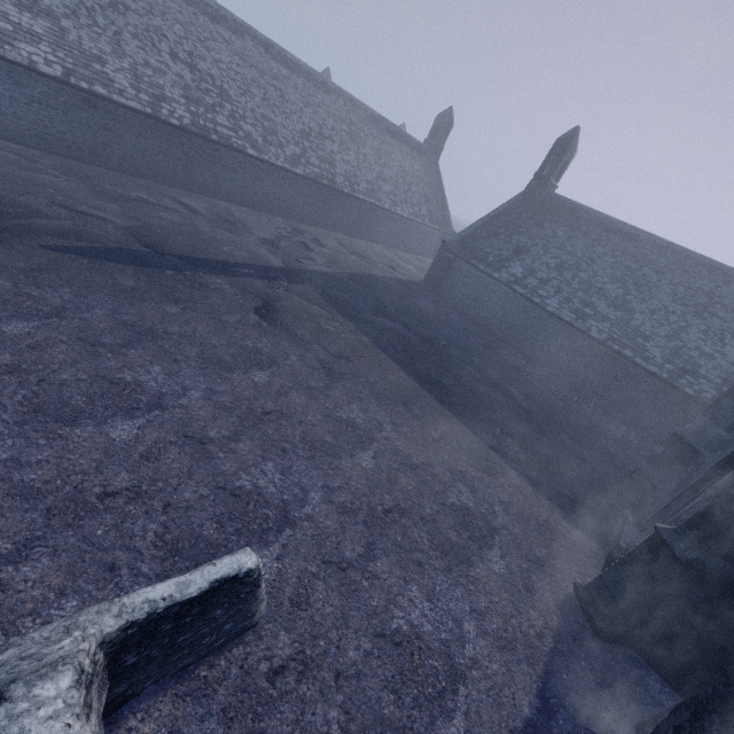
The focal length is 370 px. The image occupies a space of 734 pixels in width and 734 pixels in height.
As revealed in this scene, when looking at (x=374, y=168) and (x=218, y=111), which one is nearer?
(x=218, y=111)

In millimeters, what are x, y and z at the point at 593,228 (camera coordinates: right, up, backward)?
(14899, 9090, -24141)

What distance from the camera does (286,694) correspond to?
4309mm

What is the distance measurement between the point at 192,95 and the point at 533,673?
26.0 meters

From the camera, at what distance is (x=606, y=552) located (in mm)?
9289

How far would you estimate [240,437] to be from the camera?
7242 millimetres

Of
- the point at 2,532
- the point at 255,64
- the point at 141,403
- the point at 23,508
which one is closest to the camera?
the point at 2,532

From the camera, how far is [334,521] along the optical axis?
657cm

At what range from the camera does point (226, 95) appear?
20.8m

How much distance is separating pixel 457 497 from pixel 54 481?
24.5 ft

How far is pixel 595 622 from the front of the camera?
6785 millimetres

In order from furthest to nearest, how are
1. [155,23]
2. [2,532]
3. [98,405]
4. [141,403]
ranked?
[155,23] → [141,403] → [98,405] → [2,532]

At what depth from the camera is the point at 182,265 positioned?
12.4 meters

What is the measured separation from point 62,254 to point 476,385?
14040 millimetres

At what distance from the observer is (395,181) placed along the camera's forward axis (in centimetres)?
3234

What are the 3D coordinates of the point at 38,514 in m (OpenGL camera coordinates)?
(-4.24, -1.90, -4.73)

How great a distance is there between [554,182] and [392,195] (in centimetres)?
1255

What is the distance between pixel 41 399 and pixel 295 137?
24078 millimetres

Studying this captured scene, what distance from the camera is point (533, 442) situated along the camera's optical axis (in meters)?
12.8

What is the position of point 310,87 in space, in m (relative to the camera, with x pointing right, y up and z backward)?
(-4.09, 20.13, -26.45)

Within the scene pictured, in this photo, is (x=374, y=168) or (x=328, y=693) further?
(x=374, y=168)

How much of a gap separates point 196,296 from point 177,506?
24.0 ft

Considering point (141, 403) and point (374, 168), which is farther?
point (374, 168)
